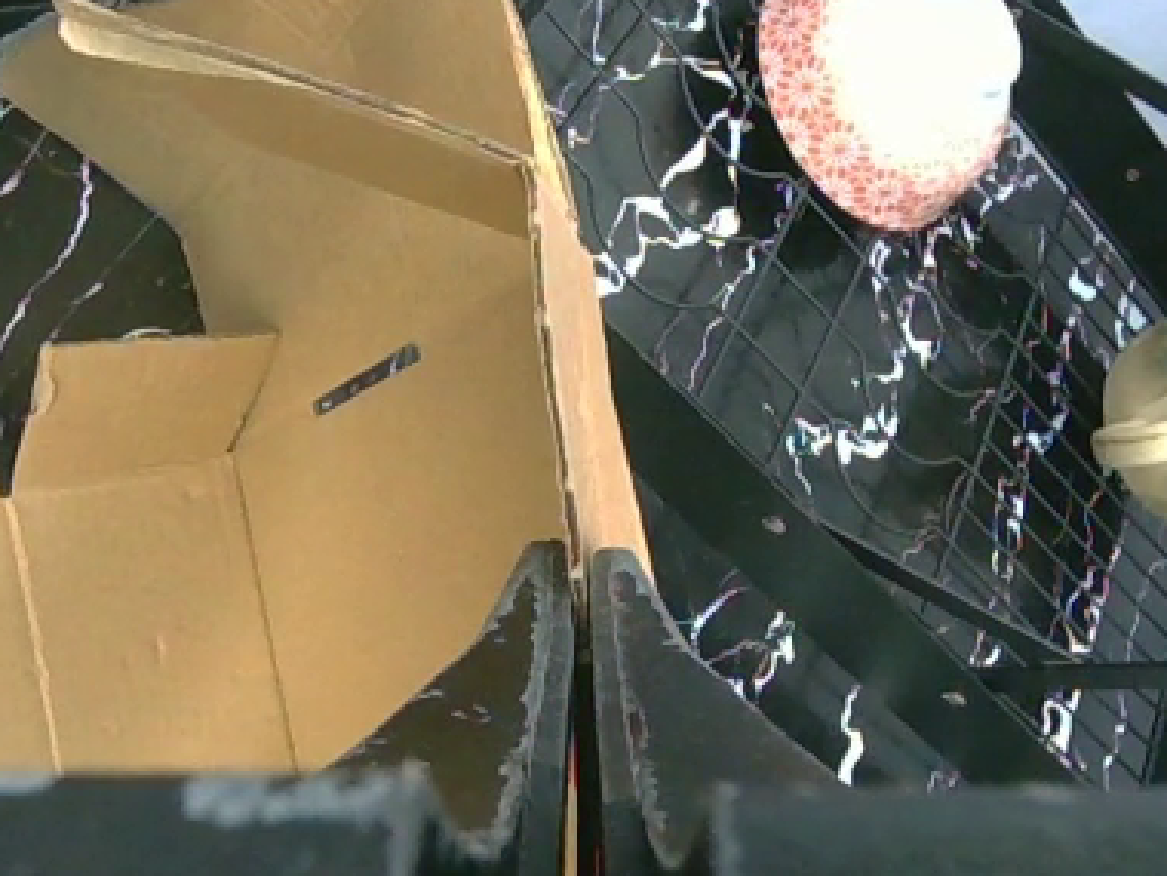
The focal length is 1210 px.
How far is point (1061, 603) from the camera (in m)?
0.537
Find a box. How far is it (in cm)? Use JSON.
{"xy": [268, 517], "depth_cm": 30.8}
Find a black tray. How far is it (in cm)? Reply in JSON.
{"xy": [864, 410], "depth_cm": 48.8}
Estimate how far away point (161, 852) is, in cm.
3.3
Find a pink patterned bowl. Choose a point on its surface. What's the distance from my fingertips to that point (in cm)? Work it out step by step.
Where the fingertips would meet: pixel (578, 573), depth ≈ 14.9 cm
Pink patterned bowl: pixel (892, 50), depth ≈ 43.4 cm
Forward = object depth − fingertip depth = 43.4 − 14.9 = 28.5 cm
Right of the fingertips ≈ 11.0 cm
Down from the fingertips ≈ -15.1 cm
Distance = √(forward² + right² + down²) = √(28.5² + 11.0² + (-15.1)²) = 34.1 cm
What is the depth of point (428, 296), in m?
0.222
